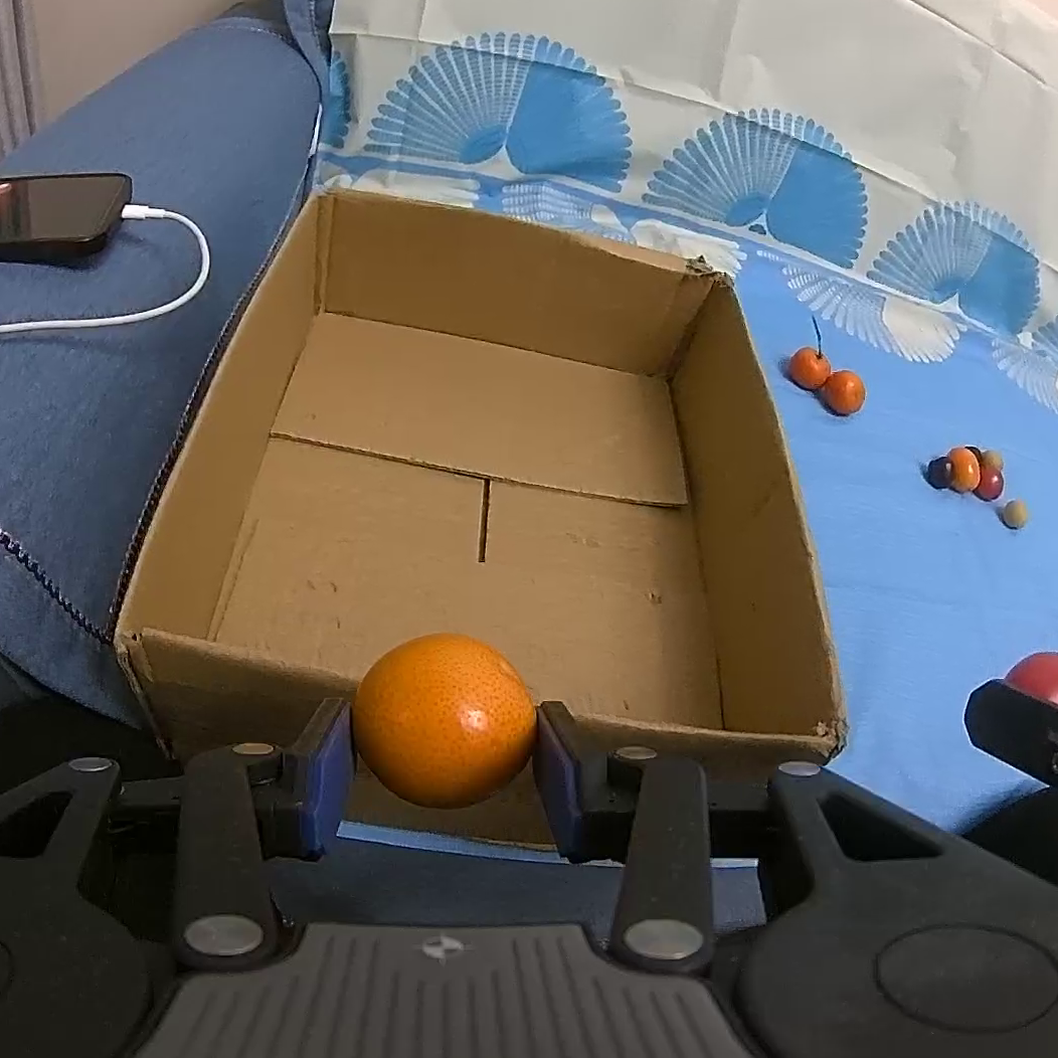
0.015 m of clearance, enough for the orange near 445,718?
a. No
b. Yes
a. No

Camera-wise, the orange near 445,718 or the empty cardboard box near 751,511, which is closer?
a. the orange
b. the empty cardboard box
a. the orange

